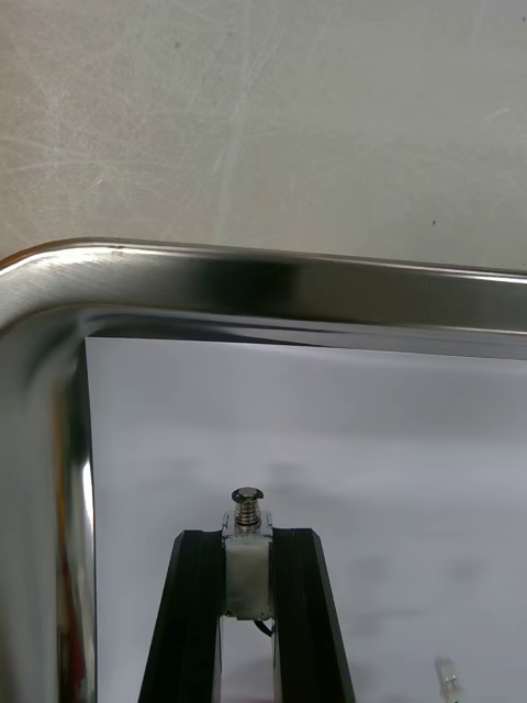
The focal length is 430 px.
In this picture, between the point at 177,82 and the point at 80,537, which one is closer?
the point at 177,82

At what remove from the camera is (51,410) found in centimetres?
10.3

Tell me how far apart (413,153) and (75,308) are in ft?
0.275

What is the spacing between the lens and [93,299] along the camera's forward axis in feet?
0.255

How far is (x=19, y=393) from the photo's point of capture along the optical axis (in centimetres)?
9.7

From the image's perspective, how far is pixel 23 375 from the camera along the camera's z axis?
0.314ft

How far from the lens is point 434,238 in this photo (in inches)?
4.19

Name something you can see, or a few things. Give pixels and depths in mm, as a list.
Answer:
- metal tray (273, 292): 78 mm

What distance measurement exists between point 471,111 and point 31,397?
12.2 cm

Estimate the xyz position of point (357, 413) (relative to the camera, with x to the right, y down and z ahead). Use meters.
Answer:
(0.028, 0.019, 0.114)

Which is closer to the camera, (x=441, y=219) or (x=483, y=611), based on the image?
(x=441, y=219)

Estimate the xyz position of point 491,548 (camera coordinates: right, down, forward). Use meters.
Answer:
(0.070, 0.061, 0.126)

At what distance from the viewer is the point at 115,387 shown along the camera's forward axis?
11.0cm

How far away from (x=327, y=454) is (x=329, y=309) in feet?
0.175

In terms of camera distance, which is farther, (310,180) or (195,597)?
(310,180)

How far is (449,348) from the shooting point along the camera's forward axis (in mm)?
108

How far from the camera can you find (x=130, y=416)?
11.2 cm

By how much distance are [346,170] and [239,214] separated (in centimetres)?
2.7
